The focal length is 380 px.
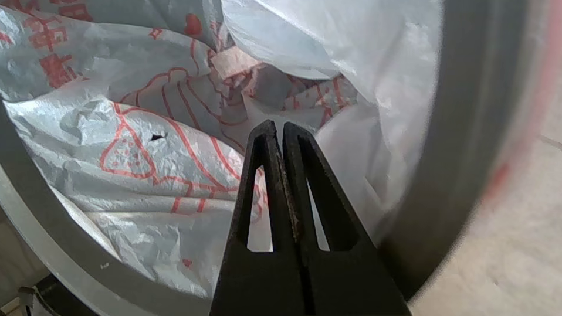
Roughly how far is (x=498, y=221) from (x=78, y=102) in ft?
1.139

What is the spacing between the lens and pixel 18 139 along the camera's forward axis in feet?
0.644

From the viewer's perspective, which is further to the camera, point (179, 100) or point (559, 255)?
point (559, 255)

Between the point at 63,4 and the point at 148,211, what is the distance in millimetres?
128

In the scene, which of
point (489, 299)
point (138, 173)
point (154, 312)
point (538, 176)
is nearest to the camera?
point (154, 312)

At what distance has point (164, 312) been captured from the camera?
15.9 centimetres

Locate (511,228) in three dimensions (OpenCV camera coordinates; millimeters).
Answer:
(199, 61, 345)

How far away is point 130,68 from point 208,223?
0.105 m

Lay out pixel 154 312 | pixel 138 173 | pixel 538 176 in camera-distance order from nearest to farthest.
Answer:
pixel 154 312, pixel 138 173, pixel 538 176

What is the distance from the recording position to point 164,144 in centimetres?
20.1

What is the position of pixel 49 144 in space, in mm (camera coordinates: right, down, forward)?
(-127, -7, 197)

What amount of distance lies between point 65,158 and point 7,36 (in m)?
0.072

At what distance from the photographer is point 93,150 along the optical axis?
0.196m

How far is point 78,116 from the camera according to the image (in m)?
0.197

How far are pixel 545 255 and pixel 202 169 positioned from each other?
309 millimetres

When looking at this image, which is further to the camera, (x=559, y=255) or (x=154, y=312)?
(x=559, y=255)

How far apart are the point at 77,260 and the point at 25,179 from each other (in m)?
0.055

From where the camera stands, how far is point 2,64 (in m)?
0.189

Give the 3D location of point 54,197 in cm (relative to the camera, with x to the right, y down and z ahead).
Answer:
(-12.2, 2.1, 19.6)

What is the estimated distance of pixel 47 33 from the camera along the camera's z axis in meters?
0.197

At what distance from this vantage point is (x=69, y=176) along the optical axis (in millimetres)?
197

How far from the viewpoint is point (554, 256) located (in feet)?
1.101
